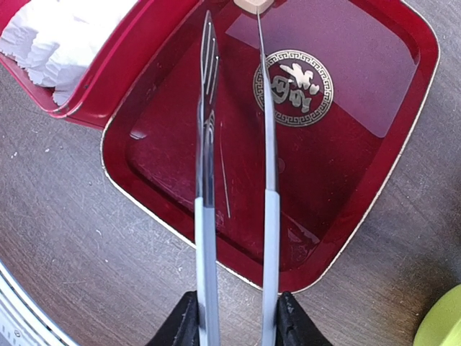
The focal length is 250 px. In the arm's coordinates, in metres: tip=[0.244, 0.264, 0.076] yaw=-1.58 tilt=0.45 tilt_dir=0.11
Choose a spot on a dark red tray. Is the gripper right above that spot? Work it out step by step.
Dark red tray: pixel (370, 52)
Where the gripper would land: (242, 262)
Error right in the image: about 0.101 m
Error up in the image: about 0.145 m
Image right, in the arm's axes = (cos(yaw), sin(yaw)) = (cos(-1.58), sin(-1.58)) = (-0.009, -1.000)
Image up, in the arm's axes = (-sin(yaw), cos(yaw)) = (1.000, -0.009)
Move = error right * image right + error up * image up = 0.101 * (-0.009, -1.000) + 0.145 * (1.000, -0.009) = (0.144, -0.102) m
Goal = tip + move = (0.244, 0.264) + (0.144, -0.102) = (0.388, 0.162) m
Length of the move = sqrt(0.144^2 + (-0.102)^2) = 0.176 m
Lined up (within 0.02 m)? 0.176 >= 0.02, so no
